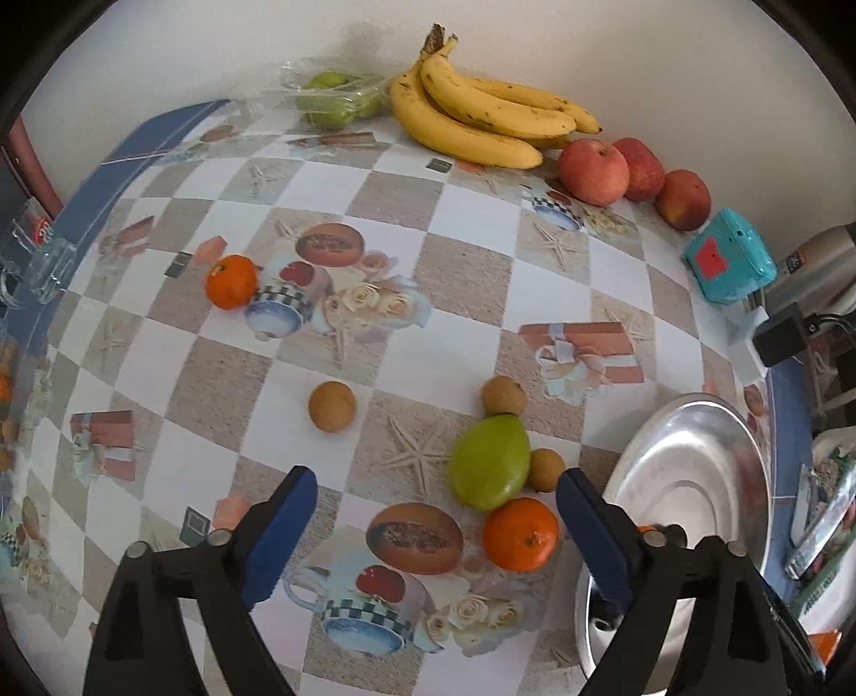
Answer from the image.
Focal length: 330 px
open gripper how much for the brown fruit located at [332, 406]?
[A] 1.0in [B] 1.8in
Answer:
A
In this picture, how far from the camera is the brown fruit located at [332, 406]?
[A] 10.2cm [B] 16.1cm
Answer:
B
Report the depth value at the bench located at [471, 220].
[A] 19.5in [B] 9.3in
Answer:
B
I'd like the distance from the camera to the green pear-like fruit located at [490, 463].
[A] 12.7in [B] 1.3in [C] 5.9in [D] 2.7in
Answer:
C
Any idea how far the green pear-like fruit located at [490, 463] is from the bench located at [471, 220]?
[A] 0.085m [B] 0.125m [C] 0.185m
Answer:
C
